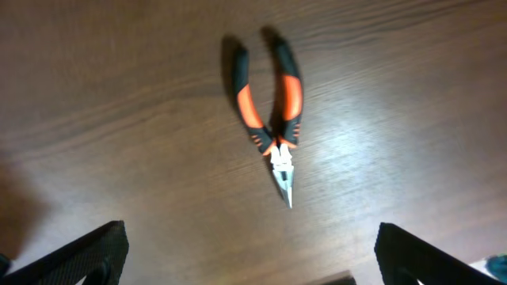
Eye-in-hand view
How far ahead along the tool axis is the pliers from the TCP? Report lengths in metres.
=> That'd be 0.132 m.
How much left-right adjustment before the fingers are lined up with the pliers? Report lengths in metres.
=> Looks like 0.020 m to the right.
